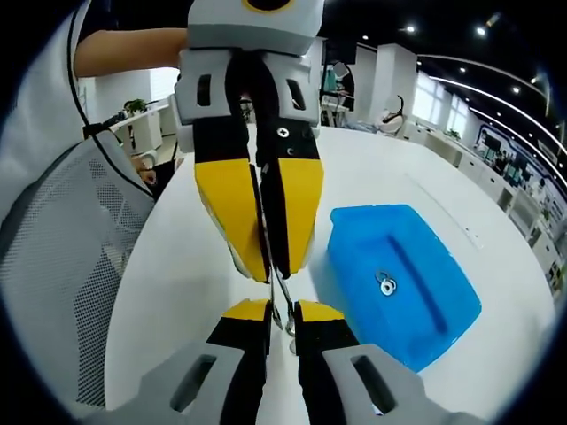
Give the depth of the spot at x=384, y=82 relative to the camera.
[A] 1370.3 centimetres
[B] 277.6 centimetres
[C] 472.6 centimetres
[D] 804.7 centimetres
B
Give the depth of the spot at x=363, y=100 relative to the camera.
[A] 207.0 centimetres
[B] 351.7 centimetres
B
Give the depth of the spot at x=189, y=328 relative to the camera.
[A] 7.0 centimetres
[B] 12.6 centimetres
B
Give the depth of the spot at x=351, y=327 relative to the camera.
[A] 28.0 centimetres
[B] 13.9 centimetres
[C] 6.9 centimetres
B
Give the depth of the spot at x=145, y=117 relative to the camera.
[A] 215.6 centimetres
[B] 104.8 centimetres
A
